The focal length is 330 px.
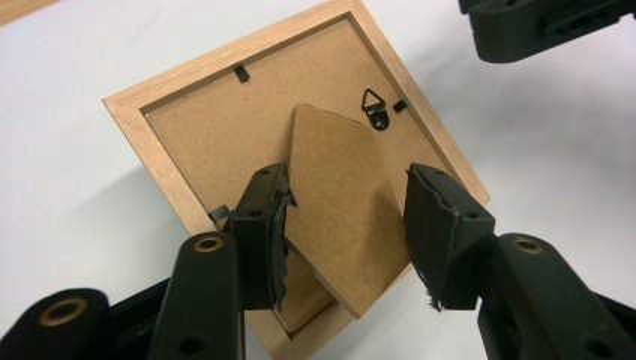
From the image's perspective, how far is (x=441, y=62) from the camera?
23.9 centimetres

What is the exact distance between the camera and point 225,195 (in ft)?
0.372

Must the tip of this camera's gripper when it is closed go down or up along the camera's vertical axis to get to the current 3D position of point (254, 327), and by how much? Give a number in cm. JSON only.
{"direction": "down", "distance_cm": 5.0}

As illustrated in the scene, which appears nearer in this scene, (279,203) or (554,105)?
(279,203)

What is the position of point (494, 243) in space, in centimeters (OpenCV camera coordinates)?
(3.7, 1.3, 6.8)

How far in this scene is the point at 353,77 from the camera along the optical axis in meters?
0.146

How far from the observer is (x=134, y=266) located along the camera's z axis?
6.31 inches

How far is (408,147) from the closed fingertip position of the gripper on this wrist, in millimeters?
51

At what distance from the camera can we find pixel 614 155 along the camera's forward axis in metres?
0.201

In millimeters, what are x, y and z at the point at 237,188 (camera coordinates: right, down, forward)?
(-28, 3, 115)

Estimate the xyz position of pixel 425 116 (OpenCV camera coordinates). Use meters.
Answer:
(0.049, -0.029, 0.150)

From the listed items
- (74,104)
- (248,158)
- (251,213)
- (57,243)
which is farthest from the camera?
(74,104)

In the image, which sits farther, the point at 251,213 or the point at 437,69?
the point at 437,69

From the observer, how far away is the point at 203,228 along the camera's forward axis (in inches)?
4.12

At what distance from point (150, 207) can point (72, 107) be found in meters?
0.098

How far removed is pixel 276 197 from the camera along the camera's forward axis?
0.263 ft

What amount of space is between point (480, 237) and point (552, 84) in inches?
8.82

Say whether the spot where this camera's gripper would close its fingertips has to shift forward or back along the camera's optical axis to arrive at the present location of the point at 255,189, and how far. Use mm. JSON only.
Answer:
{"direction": "back", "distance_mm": 29}

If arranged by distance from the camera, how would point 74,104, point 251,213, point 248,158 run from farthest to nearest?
point 74,104 → point 248,158 → point 251,213

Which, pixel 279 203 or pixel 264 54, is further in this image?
pixel 264 54

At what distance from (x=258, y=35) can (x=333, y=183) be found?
0.233 ft

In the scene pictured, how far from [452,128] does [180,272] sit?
192 mm

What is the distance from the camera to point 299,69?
0.445 ft

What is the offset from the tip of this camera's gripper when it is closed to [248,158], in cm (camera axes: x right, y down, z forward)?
(-3.5, -1.0, 0.7)

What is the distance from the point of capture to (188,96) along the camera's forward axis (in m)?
0.116
